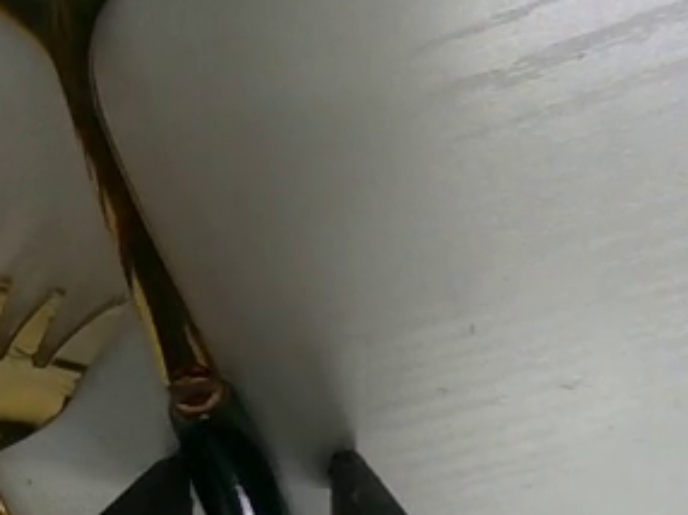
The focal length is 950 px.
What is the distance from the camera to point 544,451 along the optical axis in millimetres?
147

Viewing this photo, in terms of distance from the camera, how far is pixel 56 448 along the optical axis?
0.141 metres

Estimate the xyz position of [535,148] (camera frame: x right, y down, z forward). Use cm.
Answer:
(2.2, -1.2, 11.2)

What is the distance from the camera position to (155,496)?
0.117 metres

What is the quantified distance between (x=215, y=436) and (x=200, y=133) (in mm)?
47

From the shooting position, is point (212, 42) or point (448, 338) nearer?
point (212, 42)

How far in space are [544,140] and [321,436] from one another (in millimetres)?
57

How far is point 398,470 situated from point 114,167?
0.069m

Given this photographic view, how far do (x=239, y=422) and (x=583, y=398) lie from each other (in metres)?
0.050

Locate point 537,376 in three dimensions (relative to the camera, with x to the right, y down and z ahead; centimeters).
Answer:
(2.8, 1.7, 13.7)

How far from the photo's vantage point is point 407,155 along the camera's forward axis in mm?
112

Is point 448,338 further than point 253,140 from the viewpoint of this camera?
Yes

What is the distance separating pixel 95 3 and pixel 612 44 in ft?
0.177

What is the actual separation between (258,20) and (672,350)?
0.074m

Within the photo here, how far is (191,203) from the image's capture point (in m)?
0.113

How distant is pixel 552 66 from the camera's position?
0.106 metres

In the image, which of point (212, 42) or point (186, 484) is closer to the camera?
point (212, 42)

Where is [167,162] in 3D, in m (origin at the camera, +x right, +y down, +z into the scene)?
(-0.020, -0.011, 0.110)

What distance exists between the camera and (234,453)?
0.444 feet

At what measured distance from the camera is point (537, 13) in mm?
102

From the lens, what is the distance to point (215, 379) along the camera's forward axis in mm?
129
